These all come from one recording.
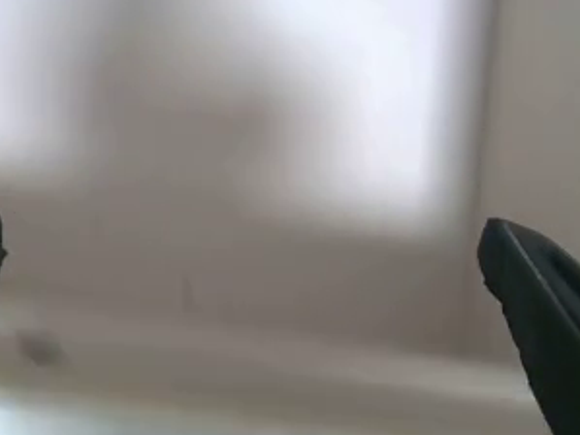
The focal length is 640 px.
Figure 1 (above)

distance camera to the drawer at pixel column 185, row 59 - 13.4 inches
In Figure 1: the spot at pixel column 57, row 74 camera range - 13.2 inches
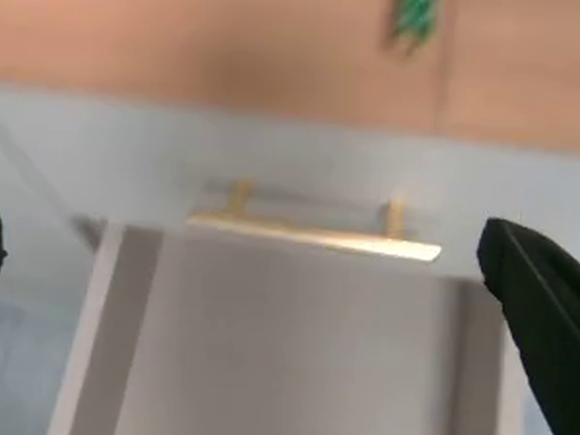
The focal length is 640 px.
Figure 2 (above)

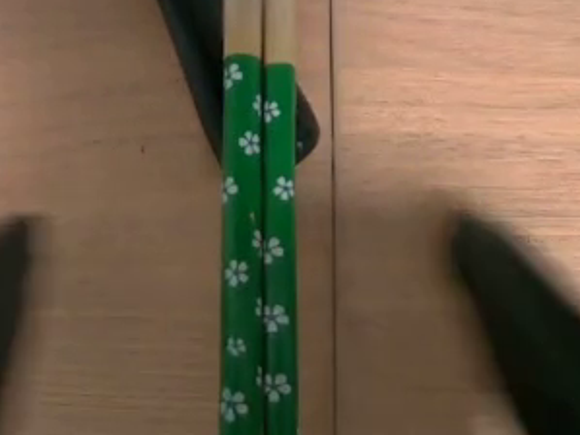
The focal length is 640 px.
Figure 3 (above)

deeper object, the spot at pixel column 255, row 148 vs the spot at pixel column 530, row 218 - The spot at pixel column 530, row 218
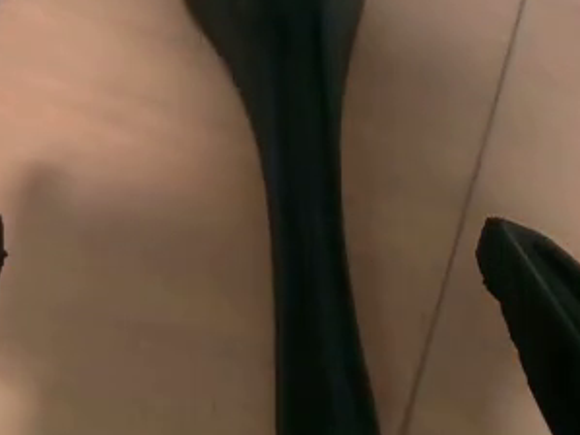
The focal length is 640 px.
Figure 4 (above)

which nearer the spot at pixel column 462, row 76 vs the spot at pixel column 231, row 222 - The spot at pixel column 231, row 222
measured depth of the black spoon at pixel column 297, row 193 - 6.0 inches
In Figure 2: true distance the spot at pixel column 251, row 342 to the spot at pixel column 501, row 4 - 16.7 inches
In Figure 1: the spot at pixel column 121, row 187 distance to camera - 13.1 inches
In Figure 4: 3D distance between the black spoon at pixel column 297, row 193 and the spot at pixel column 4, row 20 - 3.8 inches
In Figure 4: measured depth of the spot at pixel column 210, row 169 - 6.4 inches
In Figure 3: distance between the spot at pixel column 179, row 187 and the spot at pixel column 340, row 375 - 2.1 inches
